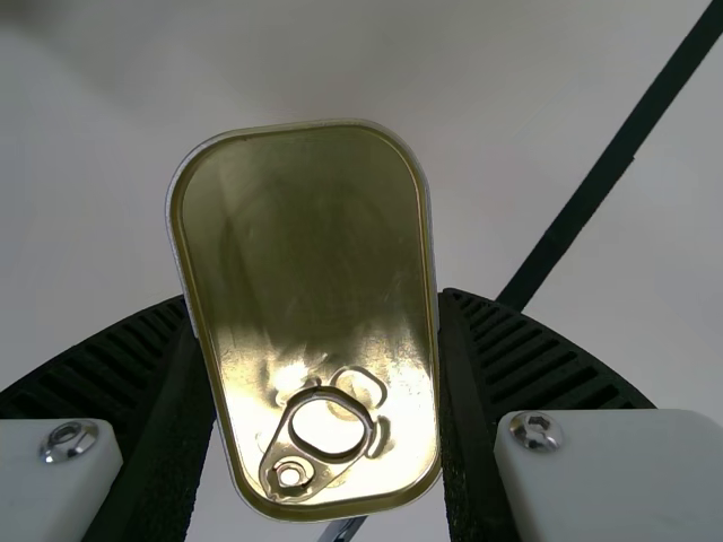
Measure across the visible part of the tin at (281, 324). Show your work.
True size ≈ 5.3 cm
Edge pixels: (194, 332), (436, 311)
Size in the image = sqrt((436 - 194)^2 + (332 - 311)^2) = 243 px
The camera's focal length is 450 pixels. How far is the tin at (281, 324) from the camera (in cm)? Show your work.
Depth = focal length * true size / size in the image = 450 * 5.3 / 243 = 9.8 cm
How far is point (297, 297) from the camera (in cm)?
9.9
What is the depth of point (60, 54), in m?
0.219
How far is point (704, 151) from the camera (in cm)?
28.2
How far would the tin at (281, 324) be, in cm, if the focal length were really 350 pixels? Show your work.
Depth = focal length * true size / size in the image = 350 * 5.3 / 243 = 7.6 cm
